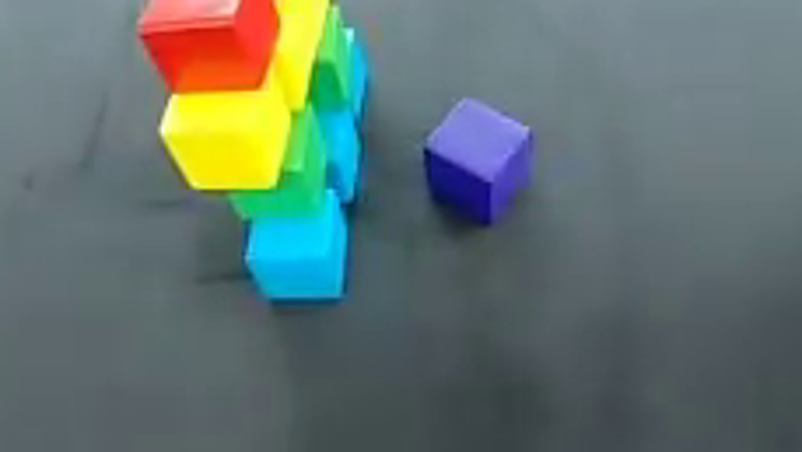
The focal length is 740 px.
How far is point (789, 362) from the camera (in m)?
0.244
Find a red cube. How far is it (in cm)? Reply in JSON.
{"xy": [208, 19], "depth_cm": 19.2}
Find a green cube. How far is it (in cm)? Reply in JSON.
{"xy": [295, 194], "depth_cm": 24.7}
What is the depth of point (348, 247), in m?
0.291
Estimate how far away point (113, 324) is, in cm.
28.7
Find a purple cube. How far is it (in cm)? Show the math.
Pixel: (474, 152)
Endpoints: (452, 209), (501, 112)
Apparent span = √((501 − 452)² + (209 − 112)²) = 109 px
Actual span ≈ 4.2 cm
Depth = focal length × actual span / apparent span = 740 × 4.2 / 109 = 28.5 cm
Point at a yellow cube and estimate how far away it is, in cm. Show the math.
Pixel: (225, 141)
Endpoints: (168, 151), (289, 130)
Apparent span = √((289 − 168)² + (151 − 130)²) = 123 px
Actual span ≈ 3.8 cm
Depth = focal length × actual span / apparent span = 740 × 3.8 / 123 = 22.9 cm
